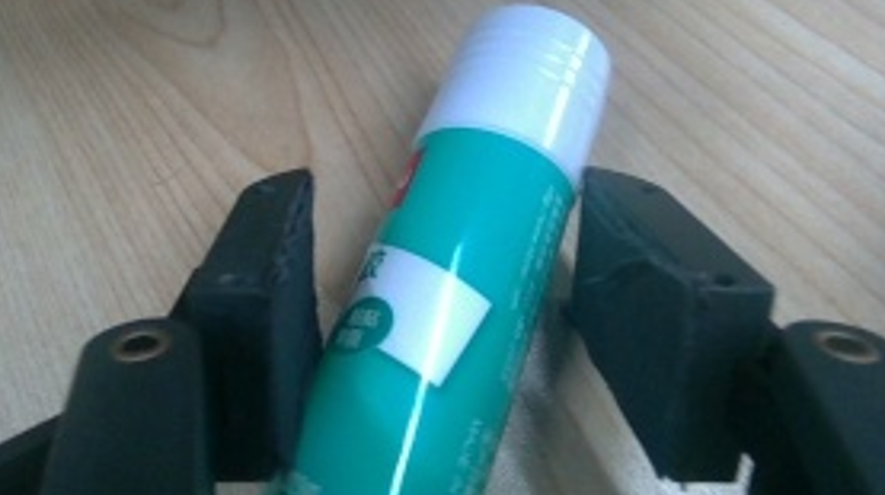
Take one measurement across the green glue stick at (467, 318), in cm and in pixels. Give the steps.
Physical size: about 2.1 cm
Endpoints: (361, 272), (528, 344)
Apparent size = sqrt((528 - 361)^2 + (344 - 272)^2) = 182 px
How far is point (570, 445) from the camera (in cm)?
9.8
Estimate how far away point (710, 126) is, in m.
0.125
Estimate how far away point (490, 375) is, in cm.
7.5
